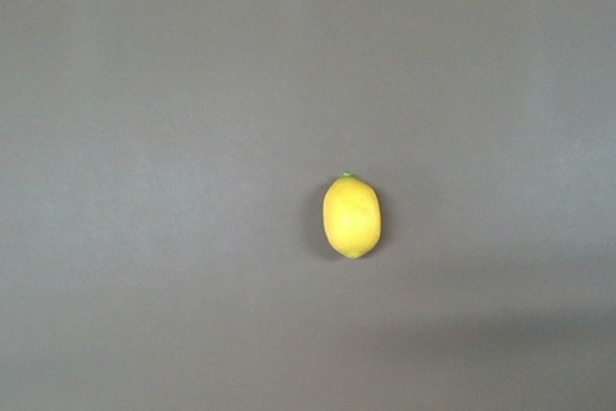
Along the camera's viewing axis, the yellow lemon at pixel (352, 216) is 503 mm out.
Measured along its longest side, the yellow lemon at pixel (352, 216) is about 86 mm.
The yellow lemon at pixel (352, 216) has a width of 58 mm.
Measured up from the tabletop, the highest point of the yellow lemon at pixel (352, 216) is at 69 mm.
